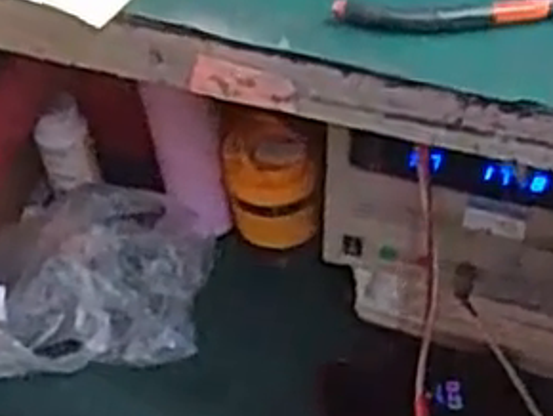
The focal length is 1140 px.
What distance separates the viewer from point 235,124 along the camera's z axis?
96.6 centimetres

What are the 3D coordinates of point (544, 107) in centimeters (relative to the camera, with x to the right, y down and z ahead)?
(12.3, -4.6, 51.9)

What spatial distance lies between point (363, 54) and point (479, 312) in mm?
452

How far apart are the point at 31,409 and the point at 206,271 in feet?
0.638

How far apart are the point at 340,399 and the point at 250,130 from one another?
9.30 inches

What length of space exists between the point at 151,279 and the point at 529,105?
560mm

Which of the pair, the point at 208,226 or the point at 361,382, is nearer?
the point at 361,382

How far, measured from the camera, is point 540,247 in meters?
0.890

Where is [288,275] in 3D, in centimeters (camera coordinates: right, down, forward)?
(1.1, 6.1, 102.4)

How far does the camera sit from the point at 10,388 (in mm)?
930

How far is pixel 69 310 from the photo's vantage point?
0.955 meters

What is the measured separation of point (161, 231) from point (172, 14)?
0.471 meters

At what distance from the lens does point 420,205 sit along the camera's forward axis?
0.901m

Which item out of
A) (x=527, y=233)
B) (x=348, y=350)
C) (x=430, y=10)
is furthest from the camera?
(x=348, y=350)

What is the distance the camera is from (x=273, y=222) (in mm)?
1021

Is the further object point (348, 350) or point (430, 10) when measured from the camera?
point (348, 350)

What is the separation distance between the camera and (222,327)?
1006 millimetres

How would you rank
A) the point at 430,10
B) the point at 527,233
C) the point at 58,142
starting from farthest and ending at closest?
the point at 58,142 > the point at 527,233 > the point at 430,10

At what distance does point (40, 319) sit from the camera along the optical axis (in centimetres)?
95.2

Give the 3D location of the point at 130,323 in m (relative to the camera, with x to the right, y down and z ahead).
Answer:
(-0.126, 0.101, 1.011)

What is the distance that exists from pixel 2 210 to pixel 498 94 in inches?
27.68

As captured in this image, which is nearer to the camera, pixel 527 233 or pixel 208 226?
pixel 527 233

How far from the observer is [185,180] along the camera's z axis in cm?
103.5
